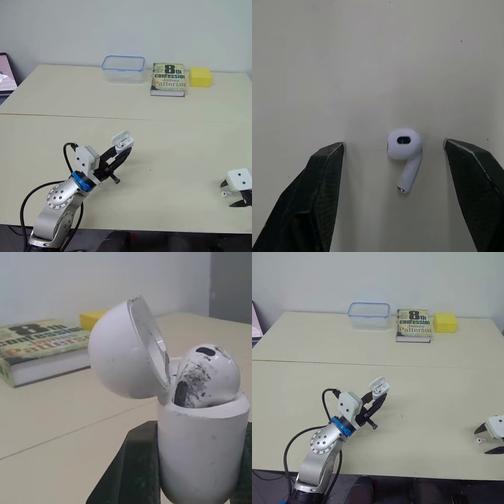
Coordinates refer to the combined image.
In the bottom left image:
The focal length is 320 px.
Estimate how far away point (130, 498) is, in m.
0.060
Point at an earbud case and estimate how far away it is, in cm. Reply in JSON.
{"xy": [202, 454], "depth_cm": 6.8}
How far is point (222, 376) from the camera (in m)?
0.068
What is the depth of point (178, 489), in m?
0.073
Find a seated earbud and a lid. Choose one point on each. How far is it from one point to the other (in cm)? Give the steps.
Seated earbud: at (207, 376), depth ≈ 6.7 cm
Lid: at (126, 349), depth ≈ 6.4 cm
Difference across the image ≈ 1.8 cm
Depth difference = 6.7 - 6.4 = 0.3 cm
Distance = √(difference across the image² + depth difference²) = √(1.8² + 0.3²) = 1.8 cm
